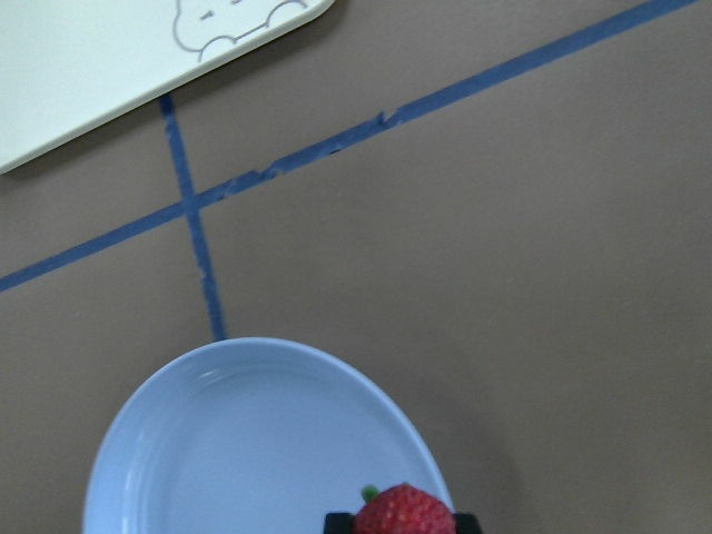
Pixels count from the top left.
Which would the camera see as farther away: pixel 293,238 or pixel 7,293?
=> Pixel 7,293
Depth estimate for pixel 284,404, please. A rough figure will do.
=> 277 millimetres
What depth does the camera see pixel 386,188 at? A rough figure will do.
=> 281 millimetres
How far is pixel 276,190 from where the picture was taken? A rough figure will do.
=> 301 millimetres
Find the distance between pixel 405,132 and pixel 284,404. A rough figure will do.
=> 161 millimetres
